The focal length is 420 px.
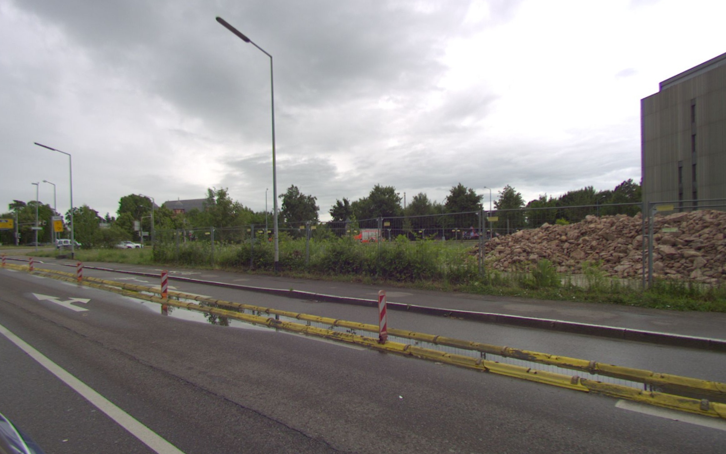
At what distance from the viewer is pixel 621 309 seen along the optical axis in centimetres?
791

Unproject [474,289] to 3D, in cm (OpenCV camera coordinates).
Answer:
(276, 150, 1037)

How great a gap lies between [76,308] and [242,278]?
6.95 m

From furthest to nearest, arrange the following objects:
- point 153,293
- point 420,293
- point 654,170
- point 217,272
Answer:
point 654,170 > point 217,272 > point 153,293 > point 420,293

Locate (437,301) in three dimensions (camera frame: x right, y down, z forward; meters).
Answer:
(1.67, 1.63, 9.38)

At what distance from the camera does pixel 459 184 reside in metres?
74.1

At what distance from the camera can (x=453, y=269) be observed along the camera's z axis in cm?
1123

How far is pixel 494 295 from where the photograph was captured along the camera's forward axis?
389 inches

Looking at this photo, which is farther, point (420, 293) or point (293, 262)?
point (293, 262)

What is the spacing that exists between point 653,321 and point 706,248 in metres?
8.45

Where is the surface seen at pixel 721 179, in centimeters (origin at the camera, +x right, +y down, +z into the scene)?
(4916, -633, 5866)

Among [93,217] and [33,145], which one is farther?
[93,217]

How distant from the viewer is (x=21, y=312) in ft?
29.2

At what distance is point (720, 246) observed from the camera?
41.6 ft

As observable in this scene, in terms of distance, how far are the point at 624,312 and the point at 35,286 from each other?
59.1 ft

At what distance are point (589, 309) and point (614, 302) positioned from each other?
891 mm

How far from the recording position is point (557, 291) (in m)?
9.22

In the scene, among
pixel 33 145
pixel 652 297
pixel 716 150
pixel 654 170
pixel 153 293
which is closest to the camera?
pixel 652 297

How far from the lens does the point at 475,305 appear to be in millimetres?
8949

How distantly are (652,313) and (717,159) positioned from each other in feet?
225

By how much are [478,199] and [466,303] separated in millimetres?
66670

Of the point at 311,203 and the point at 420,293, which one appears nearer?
the point at 420,293

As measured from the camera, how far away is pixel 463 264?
11.1 meters
